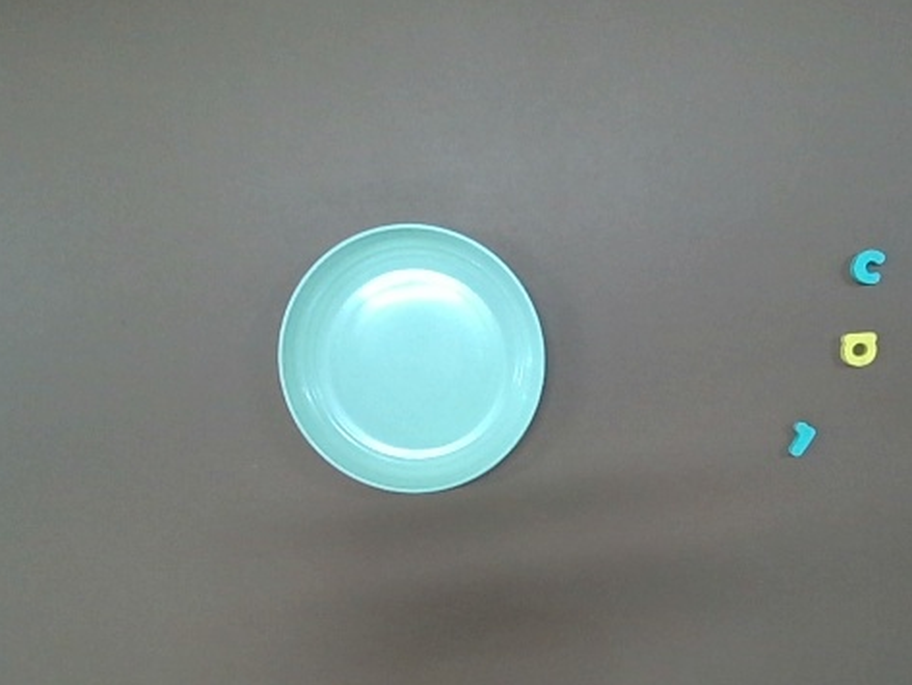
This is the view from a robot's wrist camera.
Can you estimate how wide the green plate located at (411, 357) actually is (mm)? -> roughly 197 millimetres
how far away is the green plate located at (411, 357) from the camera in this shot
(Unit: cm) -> About 56.8 centimetres from the camera.
